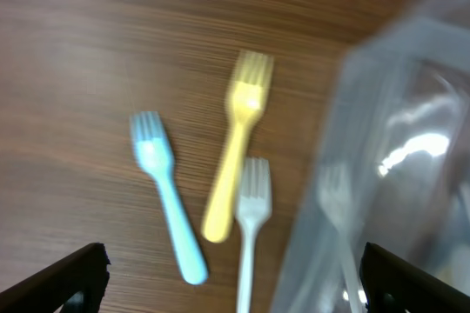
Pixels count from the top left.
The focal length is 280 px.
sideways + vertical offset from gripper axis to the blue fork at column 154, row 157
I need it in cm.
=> Move 6.3cm left and 2.6cm down.
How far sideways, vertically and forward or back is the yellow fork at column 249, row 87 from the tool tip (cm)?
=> Should be 1.1cm right, 2.4cm up and 15.3cm forward.
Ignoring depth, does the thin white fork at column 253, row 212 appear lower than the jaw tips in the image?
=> No.
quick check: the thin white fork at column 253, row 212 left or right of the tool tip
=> Right, I think.
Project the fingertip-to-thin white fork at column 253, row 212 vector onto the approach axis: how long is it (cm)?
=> That'd be 12.0cm.
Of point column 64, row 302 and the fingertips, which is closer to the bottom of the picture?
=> Point column 64, row 302 is nearer the bottom of the picture than the fingertips.
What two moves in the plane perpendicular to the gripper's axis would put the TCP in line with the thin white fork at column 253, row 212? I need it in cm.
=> Move the gripper 1.5cm right and 7.2cm down.
